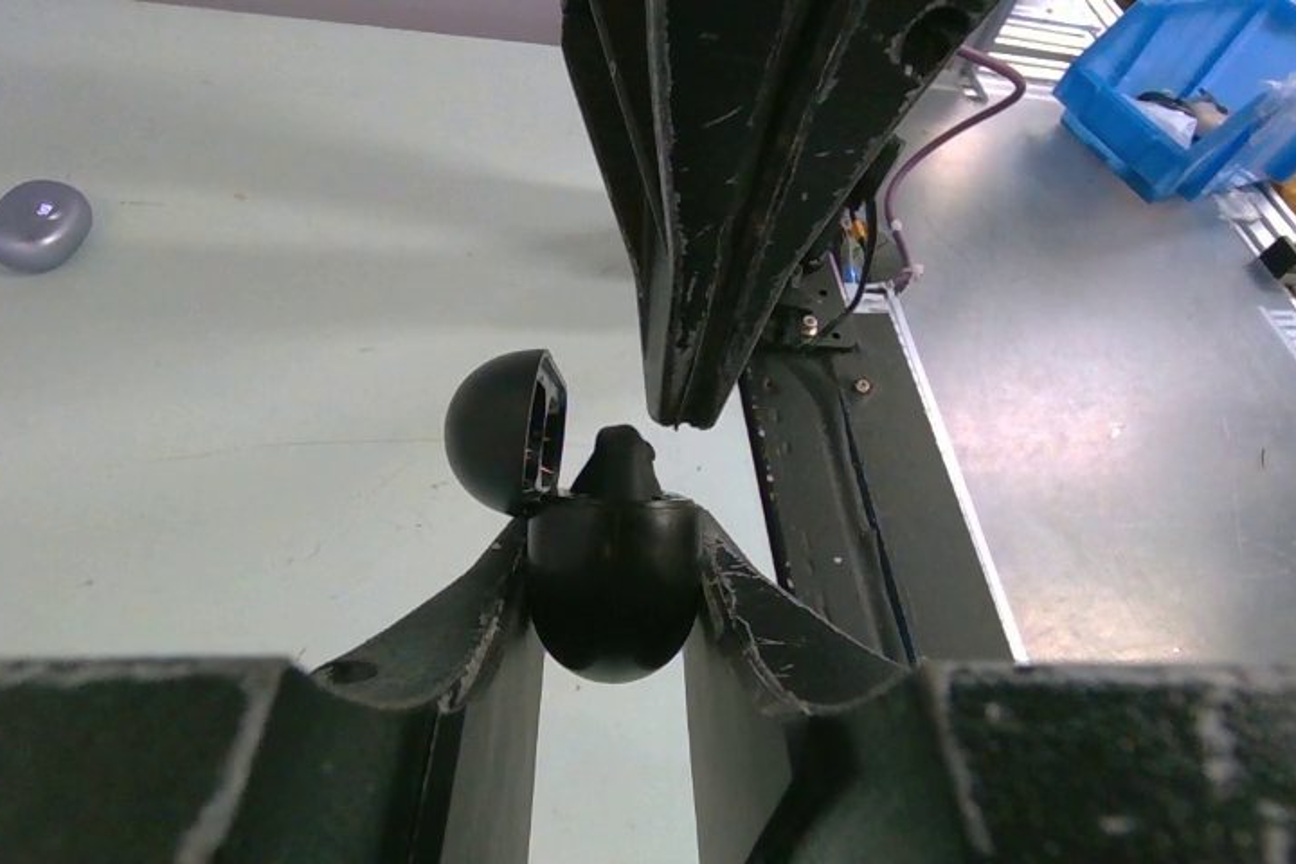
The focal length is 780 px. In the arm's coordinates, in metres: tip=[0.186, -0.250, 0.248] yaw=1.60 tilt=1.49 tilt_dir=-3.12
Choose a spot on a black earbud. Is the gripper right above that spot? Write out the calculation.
Black earbud: pixel (618, 465)
Spot straight below the gripper: (551, 789)
Offset right in the image ≈ -0.005 m, ignoring height (the point only appears right of the landing spot because of the viewpoint)
Offset up in the image ≈ -0.009 m, ignoring height (the point only appears above the landing spot because of the viewpoint)
Image right, in the arm's axes = (cos(yaw), sin(yaw)) = (cos(1.60), sin(1.60)) = (-0.029, 1.000)
Image up, in the arm's axes = (-sin(yaw), cos(yaw)) = (-1.000, -0.029)
Move = offset right × image right + offset up × image up = -0.005 × (-0.029, 1.000) + (-0.009) × (-1.000, -0.029) = (0.009, -0.005) m
New position = tip + move = (0.186, -0.250) + (0.009, -0.005) = (0.195, -0.255) m
Distance to move = √(0.009² + (-0.005)²) = 0.010 m
Lined up (within 0.02 m)? 0.010 < 0.02, so yes
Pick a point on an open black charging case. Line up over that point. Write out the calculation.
Open black charging case: pixel (612, 632)
Spot straight below the gripper: (551, 789)
Offset right in the image ≈ -0.005 m, ignoring height (the point only appears right of the landing spot because of the viewpoint)
Offset up in the image ≈ -0.031 m, ignoring height (the point only appears above the landing spot because of the viewpoint)
Image right, in the arm's axes = (cos(yaw), sin(yaw)) = (cos(1.60), sin(1.60)) = (-0.029, 1.000)
Image up, in the arm's axes = (-sin(yaw), cos(yaw)) = (-1.000, -0.029)
Move = offset right × image right + offset up × image up = -0.005 × (-0.029, 1.000) + (-0.031) × (-1.000, -0.029) = (0.031, -0.004) m
New position = tip + move = (0.186, -0.250) + (0.031, -0.004) = (0.217, -0.254) m
Distance to move = √(0.031² + (-0.004)²) = 0.031 m
Already lined up (within 0.02 m)? 0.031 ≥ 0.02, so no
